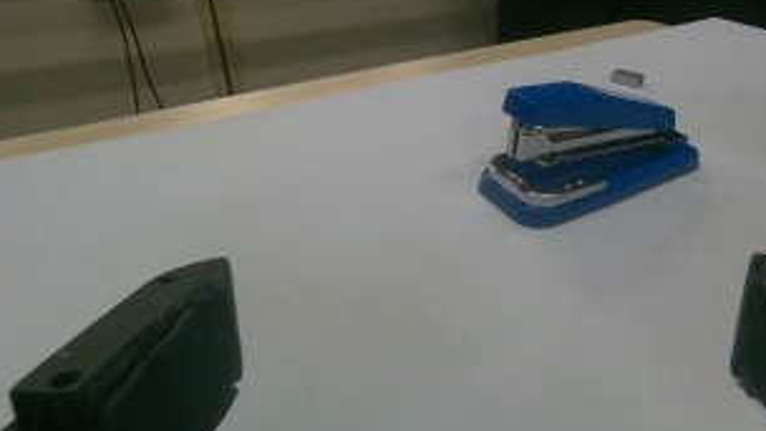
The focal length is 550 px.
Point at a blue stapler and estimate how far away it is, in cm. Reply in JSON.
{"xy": [595, 147], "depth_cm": 29.6}
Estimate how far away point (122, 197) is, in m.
0.302
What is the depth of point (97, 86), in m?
1.214
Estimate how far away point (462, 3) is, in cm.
170.1
